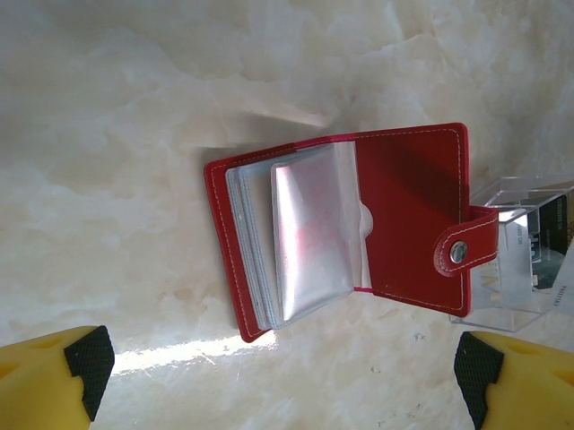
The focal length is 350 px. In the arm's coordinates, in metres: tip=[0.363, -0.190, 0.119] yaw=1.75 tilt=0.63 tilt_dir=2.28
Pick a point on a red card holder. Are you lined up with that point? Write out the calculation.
Red card holder: at (427, 239)
Where the gripper would land if lowered straight down: (175, 258)
Offset right in the picture ≈ 0.116 m
Offset up in the picture ≈ 0.008 m
Picture right, in the arm's axes = (cos(yaw), sin(yaw)) = (cos(1.75), sin(1.75)) = (-0.178, 0.984)
Picture up, in the arm's axes = (-sin(yaw), cos(yaw)) = (-0.984, -0.178)
Move = offset right × picture right + offset up × picture up = 0.116 × (-0.178, 0.984) + 0.008 × (-0.984, -0.178) = (-0.029, 0.113) m
Goal = tip + move = (0.363, -0.190) + (-0.029, 0.113) = (0.334, -0.077) m
Distance to move = √((-0.029)² + 0.113²) = 0.117 m
Lined up (within 0.02 m)? 0.117 ≥ 0.02, so no
